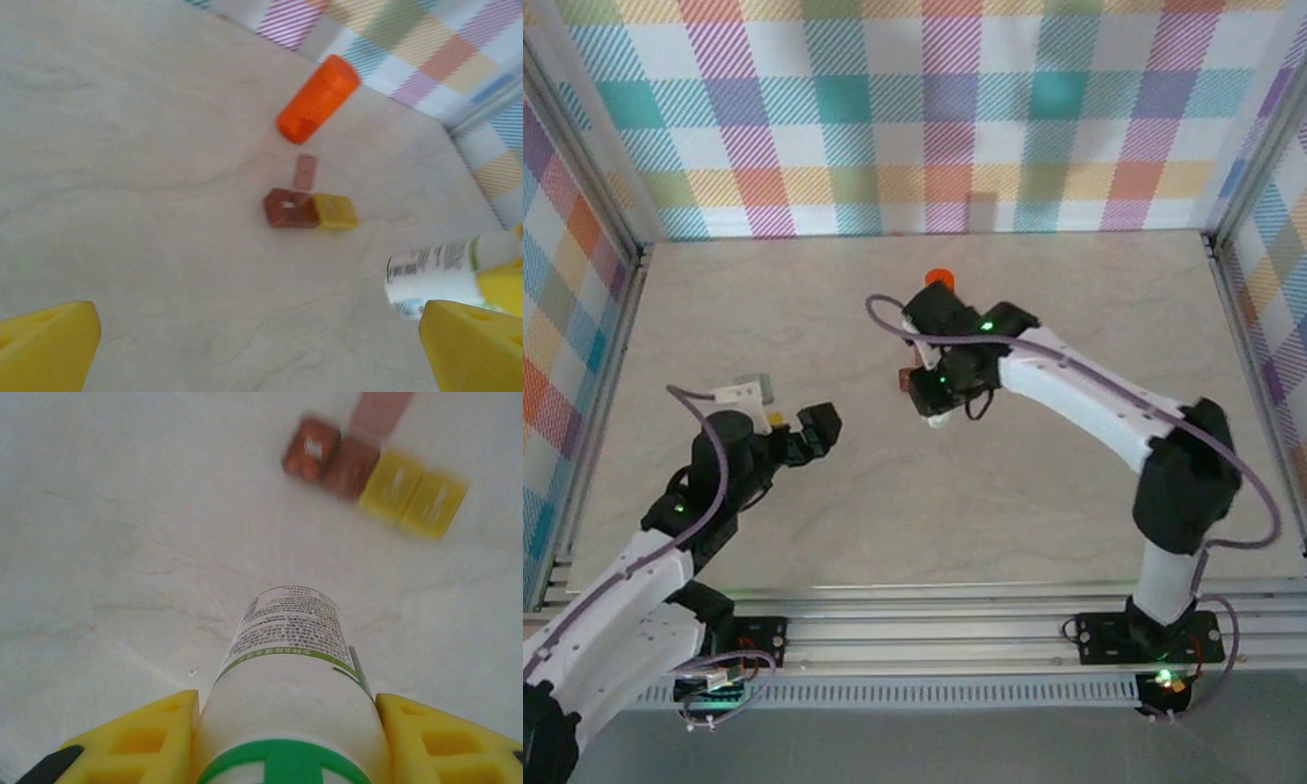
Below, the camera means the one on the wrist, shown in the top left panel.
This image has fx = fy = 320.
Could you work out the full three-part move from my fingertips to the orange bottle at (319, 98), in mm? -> The orange bottle at (319, 98) is 73 mm right, 12 mm up and 320 mm forward.
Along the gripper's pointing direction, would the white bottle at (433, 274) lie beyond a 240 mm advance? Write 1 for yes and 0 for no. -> 0
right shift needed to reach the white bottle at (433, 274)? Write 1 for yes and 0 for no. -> 1
